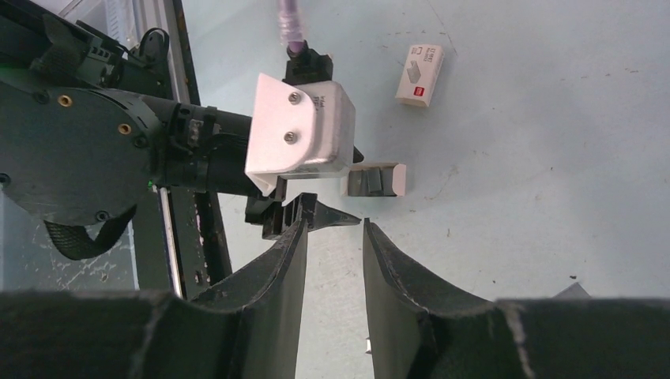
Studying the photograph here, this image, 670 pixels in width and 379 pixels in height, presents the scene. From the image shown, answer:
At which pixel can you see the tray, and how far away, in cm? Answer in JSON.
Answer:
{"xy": [375, 180], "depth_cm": 32.7}

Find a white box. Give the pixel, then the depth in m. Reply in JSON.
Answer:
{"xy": [418, 75], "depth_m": 0.316}

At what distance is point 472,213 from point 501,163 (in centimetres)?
4.9

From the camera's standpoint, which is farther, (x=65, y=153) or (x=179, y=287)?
(x=179, y=287)

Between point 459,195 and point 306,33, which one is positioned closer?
point 459,195

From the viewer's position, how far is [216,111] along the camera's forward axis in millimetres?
225

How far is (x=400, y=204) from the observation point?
12.76 inches

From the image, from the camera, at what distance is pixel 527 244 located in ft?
0.902

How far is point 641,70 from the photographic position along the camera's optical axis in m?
0.260

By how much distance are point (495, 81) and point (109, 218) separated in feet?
1.011

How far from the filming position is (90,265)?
1.636 ft

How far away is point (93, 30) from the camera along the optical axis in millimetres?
388

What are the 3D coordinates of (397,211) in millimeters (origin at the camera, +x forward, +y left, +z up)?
(324, -57, -20)

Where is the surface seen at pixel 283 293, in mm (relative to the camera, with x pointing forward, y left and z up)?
(82, 13, -25)

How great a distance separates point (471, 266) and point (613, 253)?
0.331ft

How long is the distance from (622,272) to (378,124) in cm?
23.3

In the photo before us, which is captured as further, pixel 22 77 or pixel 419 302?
pixel 22 77

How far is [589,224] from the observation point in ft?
0.852

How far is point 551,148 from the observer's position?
0.278 m
